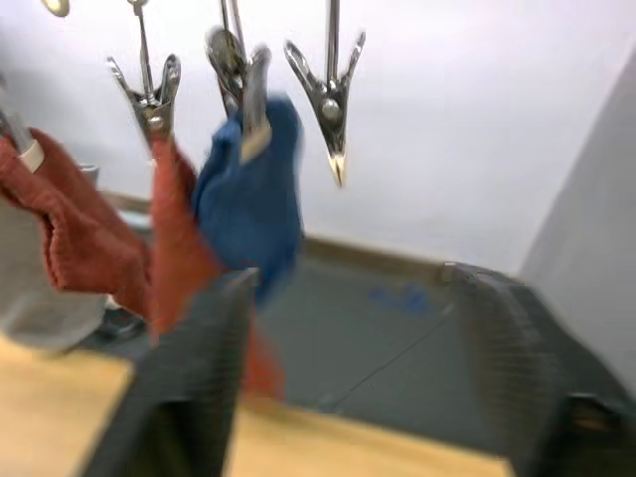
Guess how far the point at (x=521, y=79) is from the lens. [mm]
777 mm
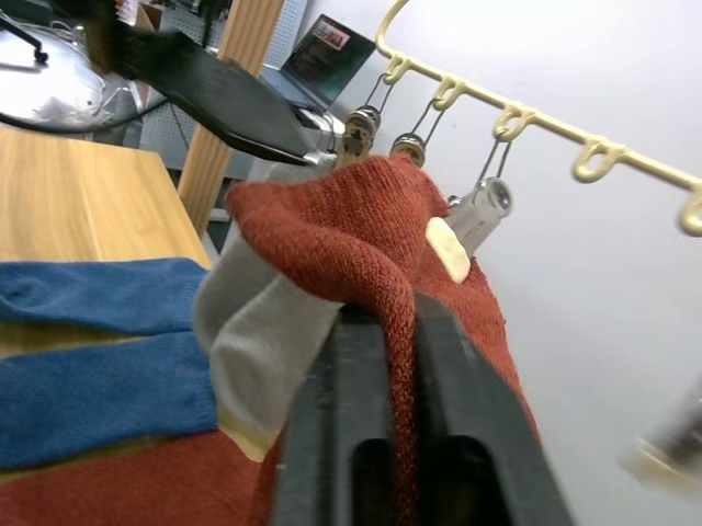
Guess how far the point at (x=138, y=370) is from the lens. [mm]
284 mm
